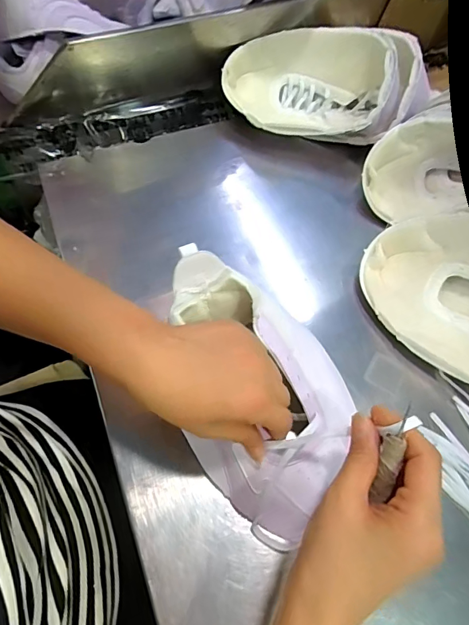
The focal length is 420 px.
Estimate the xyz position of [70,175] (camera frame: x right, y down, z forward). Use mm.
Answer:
(-210, -175, 535)

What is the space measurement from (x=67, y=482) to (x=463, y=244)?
0.45m

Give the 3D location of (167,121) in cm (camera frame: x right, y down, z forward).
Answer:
(-9.3, -26.4, 58.1)

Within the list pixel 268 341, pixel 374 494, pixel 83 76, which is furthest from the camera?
pixel 83 76

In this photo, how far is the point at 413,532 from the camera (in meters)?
0.22

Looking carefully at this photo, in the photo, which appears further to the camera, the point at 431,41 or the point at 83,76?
the point at 431,41

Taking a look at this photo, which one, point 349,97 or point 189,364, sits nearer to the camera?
point 189,364

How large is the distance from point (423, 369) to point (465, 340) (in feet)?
0.16

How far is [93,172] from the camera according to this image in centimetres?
53.5

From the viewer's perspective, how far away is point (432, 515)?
221mm

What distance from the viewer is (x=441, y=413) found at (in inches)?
15.41

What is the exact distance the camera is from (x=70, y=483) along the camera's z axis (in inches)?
15.64

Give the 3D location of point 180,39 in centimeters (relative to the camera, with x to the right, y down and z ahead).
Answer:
(-6.9, -34.6, 53.2)

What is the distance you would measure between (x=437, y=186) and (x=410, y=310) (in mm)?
196

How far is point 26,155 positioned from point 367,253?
18.34 inches

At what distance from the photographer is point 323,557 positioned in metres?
0.23

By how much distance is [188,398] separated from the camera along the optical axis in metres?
0.27

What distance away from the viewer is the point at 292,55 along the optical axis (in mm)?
576

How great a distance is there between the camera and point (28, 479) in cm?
31.2

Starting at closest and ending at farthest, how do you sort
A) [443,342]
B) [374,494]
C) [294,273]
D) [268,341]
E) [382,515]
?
[382,515] → [374,494] → [268,341] → [443,342] → [294,273]

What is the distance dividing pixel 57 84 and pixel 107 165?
0.11m

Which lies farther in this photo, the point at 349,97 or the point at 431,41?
the point at 431,41

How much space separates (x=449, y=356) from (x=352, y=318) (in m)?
0.10
